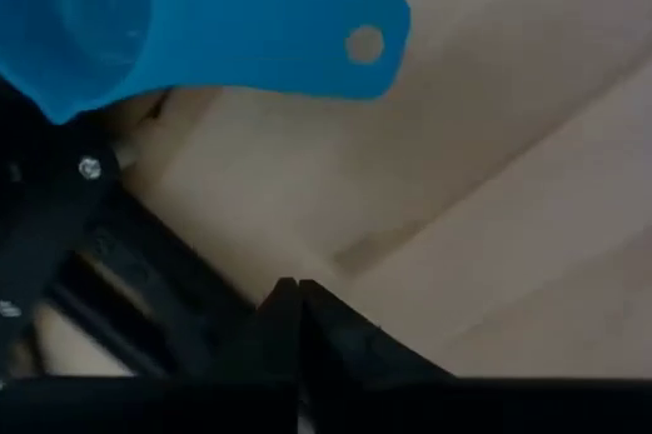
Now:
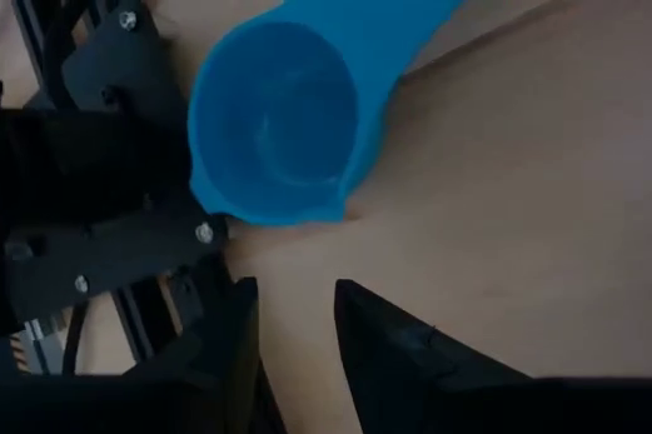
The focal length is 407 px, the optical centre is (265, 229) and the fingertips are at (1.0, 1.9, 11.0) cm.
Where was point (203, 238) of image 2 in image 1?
[89, 173]
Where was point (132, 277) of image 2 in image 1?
[51, 266]
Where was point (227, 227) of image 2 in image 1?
[114, 153]
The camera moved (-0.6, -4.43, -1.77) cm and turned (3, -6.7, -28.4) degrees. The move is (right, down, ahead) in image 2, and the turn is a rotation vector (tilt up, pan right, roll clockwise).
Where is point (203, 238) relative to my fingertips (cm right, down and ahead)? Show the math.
In image 1: (89, 173)
Lens distortion: small
Corrected for the turn = (89, 173) rotated by (-3, 6.7, 28.4) degrees = (182, 133)
Parallax in y = 133 - 238 = -105 px
Pixels from centre = 133 - 229 = -96 px
Depth = (focal length × move down - pixels from centre × move ahead) / parallax = (407 × (-4.43) - (-96) × (-1.77)) / (-105) = (-1803.01 - 169.92) / (-105) = -1972.93 / (-105) = 18.8 cm
Right of the camera = (x - centre x) × depth / focal length = (203 - 265) × 18.8 / 407 = -2.9 cm
Down from the camera = (y - centre y) × depth / focal length = (238 - 229) × 18.8 / 407 = 0.4 cm
From the fingertips = (right, down, depth) - fingertips = (-2.9, 0.4, 18.8) - (1.0, 1.9, 11.0) = (-3.9, -1.5, 7.8) cm
Between the fingers? no
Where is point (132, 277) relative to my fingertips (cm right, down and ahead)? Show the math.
In image 1: (51, 266)
Lens distortion: small
Corrected for the turn = (51, 266) rotated by (-3, 6.7, 28.4) degrees = (109, 194)
Parallax in y = 194 - 277 = -83 px
Pixels from centre = 194 - 229 = -35 px
Depth = (focal length × move down - pixels from centre × move ahead) / parallax = (407 × (-4.43) - (-35) × (-1.77)) / (-83) = (-1803.01 - 61.95) / (-83) = -1864.96 / (-83) = 22.5 cm
Right of the camera = (x - centre x) × depth / focal length = (132 - 265) × 22.5 / 407 = -7.4 cm
Down from the camera = (y - centre y) × depth / focal length = (277 - 229) × 22.5 / 407 = 2.7 cm
From the fingertips = (right, down, depth) - fingertips = (-7.4, 2.7, 22.5) - (1.0, 1.9, 11.0) = (-8.4, 0.8, 11.5) cm
Between the fingers? no
